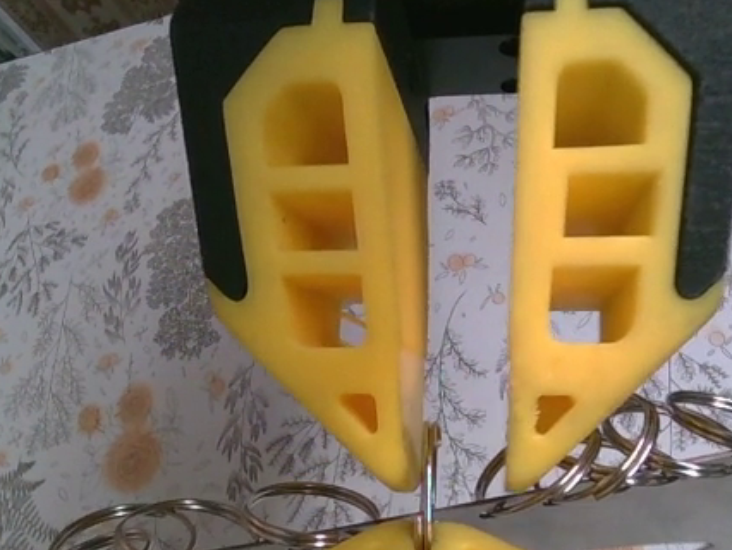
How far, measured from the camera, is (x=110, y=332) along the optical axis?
0.541 m

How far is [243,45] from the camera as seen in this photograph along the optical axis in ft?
0.283

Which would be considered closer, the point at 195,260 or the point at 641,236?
the point at 641,236

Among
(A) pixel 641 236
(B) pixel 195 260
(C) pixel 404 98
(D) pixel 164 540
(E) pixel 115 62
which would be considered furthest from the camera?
(E) pixel 115 62

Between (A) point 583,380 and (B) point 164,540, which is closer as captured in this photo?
(A) point 583,380

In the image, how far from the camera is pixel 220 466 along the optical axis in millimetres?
450

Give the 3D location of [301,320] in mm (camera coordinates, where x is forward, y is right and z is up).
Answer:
(94, -9, -6)

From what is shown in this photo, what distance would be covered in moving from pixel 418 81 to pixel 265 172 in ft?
0.163

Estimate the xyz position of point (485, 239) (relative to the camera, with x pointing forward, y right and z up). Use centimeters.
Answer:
(46.8, 8.4, 2.4)

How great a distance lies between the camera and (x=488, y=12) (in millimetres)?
113

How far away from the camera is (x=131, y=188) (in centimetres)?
61.9

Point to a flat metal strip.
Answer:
(679, 521)

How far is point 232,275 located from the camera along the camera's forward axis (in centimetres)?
9.1

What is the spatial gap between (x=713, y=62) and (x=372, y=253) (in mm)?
46

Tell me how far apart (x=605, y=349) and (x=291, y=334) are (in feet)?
0.134

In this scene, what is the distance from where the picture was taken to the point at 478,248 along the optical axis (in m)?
0.466

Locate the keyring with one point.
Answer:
(427,487)

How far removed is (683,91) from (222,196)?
0.190 feet

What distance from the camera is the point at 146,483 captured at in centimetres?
46.2
